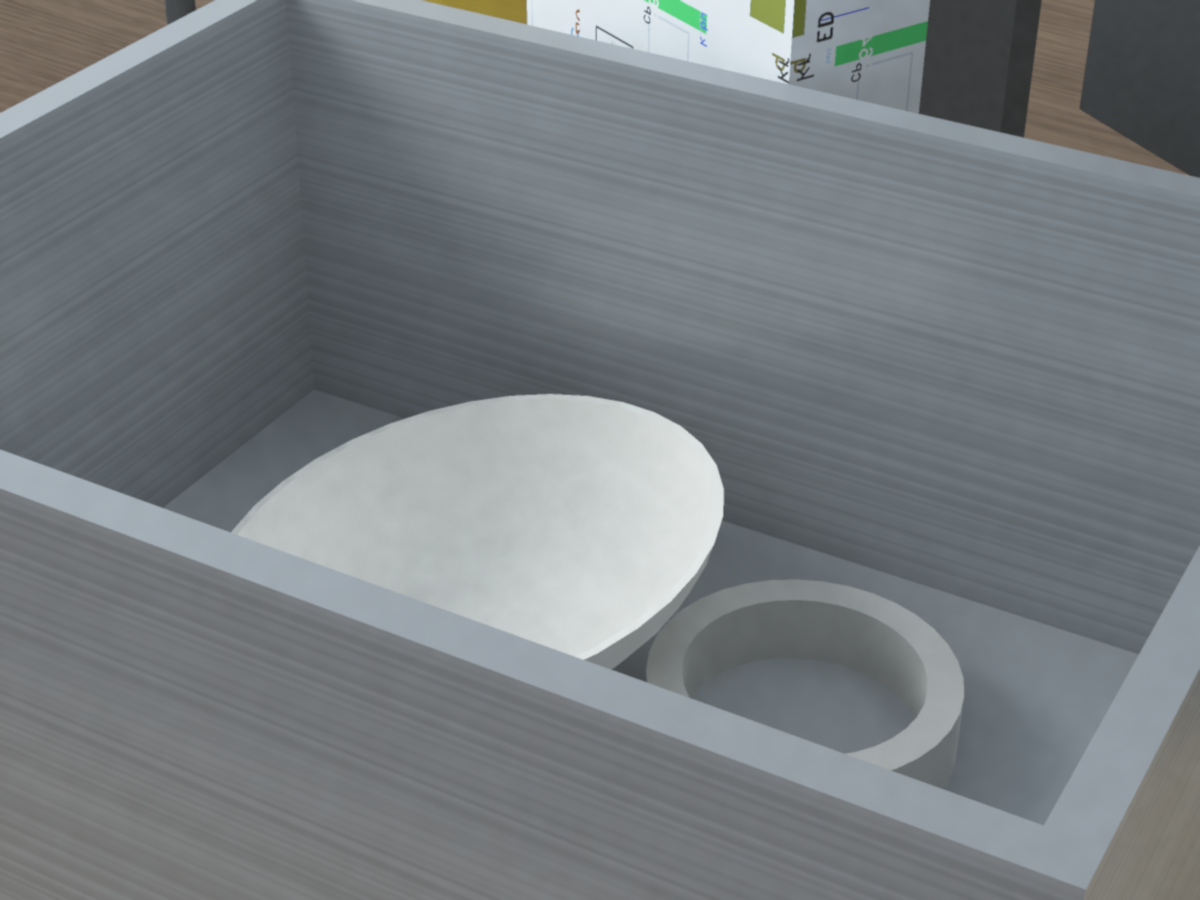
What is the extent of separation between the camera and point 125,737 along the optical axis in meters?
0.52

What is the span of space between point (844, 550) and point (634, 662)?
0.310 feet

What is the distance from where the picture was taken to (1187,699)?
0.45m

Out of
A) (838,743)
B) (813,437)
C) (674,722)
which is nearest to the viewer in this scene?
(674,722)

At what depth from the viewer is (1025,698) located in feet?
2.29

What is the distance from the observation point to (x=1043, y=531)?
0.71 meters

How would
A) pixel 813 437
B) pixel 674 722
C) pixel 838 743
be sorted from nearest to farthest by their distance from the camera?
pixel 674 722
pixel 838 743
pixel 813 437

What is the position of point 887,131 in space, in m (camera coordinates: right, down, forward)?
(0.089, -0.099, 0.671)

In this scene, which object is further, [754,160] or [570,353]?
[570,353]

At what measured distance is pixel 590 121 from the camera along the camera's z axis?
2.377 ft

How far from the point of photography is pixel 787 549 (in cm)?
76.7

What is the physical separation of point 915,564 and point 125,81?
0.31 metres

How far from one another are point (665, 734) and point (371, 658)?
0.07 meters

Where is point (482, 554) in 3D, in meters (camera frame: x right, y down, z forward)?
(-0.040, 0.036, 0.744)

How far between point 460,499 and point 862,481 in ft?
0.46

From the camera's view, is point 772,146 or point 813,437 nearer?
point 772,146

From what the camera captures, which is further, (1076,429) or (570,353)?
(570,353)

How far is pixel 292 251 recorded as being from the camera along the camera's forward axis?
81.2 centimetres

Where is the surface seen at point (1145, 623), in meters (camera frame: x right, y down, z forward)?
(0.179, 0.057, 0.712)

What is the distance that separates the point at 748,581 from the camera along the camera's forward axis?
750mm

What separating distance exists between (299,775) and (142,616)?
0.05 metres

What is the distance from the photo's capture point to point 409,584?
2.420 feet

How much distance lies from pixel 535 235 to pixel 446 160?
0.04 meters
